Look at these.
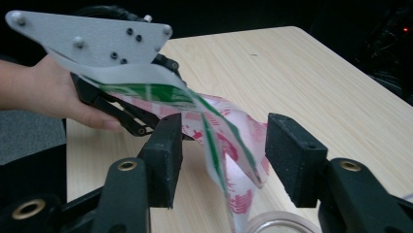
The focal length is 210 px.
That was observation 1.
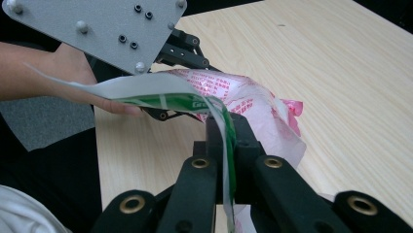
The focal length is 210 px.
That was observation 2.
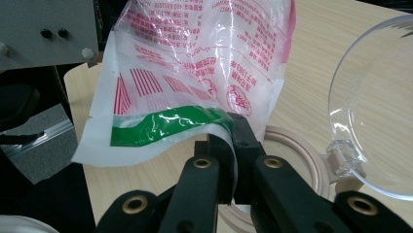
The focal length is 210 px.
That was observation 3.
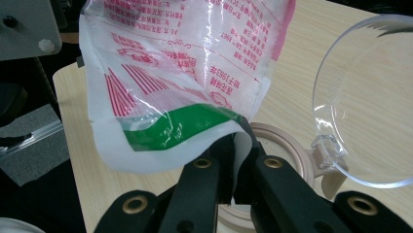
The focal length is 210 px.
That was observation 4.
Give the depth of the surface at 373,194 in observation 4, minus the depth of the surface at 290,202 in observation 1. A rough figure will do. -2 inches
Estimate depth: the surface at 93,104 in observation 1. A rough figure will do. approximately 7 inches
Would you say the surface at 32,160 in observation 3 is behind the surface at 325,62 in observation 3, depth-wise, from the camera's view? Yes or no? yes
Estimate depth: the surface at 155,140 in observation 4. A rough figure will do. approximately 3 inches
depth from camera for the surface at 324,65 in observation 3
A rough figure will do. approximately 13 inches
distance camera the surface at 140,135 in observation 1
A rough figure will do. approximately 9 inches
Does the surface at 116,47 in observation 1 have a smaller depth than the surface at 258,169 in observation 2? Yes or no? no
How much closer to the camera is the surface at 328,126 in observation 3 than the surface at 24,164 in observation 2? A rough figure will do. 3 inches
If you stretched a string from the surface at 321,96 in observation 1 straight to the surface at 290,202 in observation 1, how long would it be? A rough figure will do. approximately 9 inches
